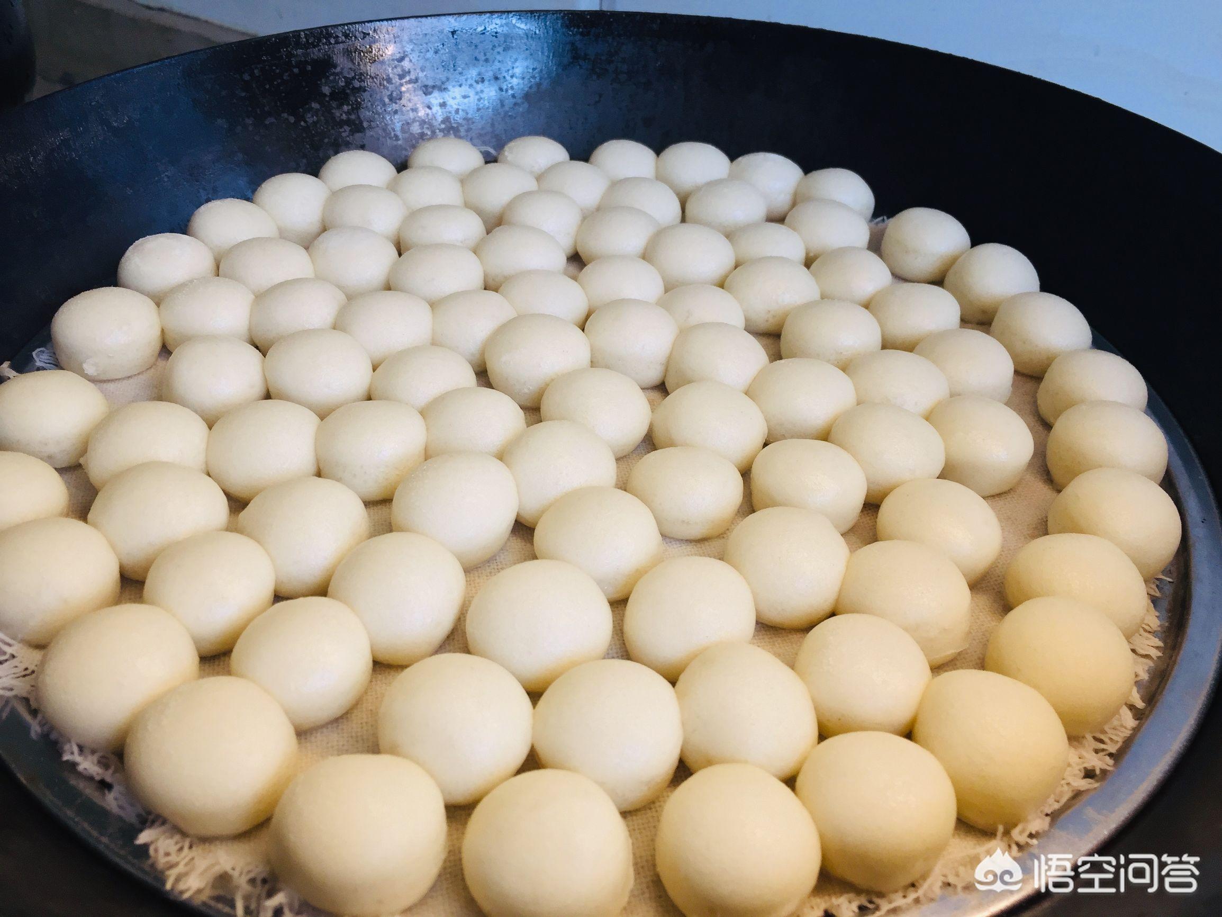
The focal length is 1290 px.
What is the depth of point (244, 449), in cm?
52.3
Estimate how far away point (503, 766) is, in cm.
42.3
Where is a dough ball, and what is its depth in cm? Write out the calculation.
Location: (211, 756)
Edge pixels: (125, 772), (296, 741)
Span in the image = √((296 - 125)² + (772 - 741)²) = 174 px
Real span ≈ 5.5 cm
Distance from the camera = focal length · real span / span in the image = 1290 · 5.5 / 174 = 40.8 cm
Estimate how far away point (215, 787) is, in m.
0.400
